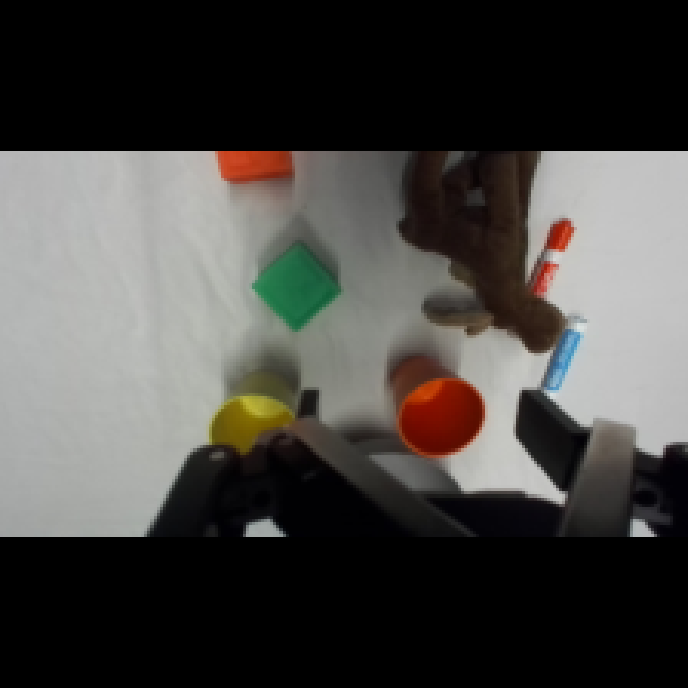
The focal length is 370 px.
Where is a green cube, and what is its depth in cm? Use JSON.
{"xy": [296, 284], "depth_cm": 31.4}
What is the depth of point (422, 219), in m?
0.320
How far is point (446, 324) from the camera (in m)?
0.349
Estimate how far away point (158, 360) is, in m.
0.377
